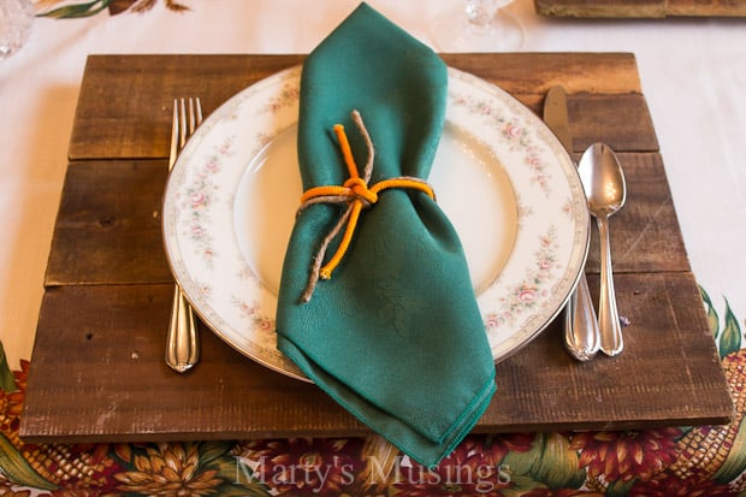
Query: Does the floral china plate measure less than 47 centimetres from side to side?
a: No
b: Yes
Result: b
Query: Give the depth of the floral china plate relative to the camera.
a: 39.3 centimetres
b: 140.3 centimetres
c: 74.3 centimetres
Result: c
